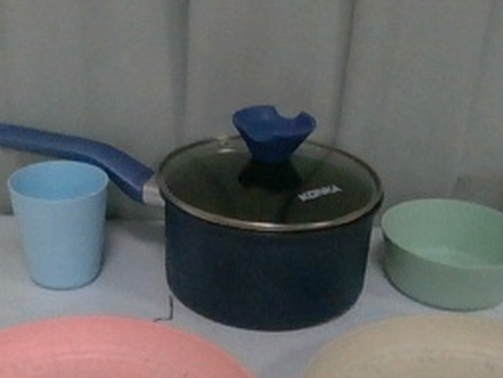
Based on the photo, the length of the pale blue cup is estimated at 10.0 centimetres.
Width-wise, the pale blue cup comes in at 6.4 centimetres.
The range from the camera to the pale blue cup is 63.5 centimetres.
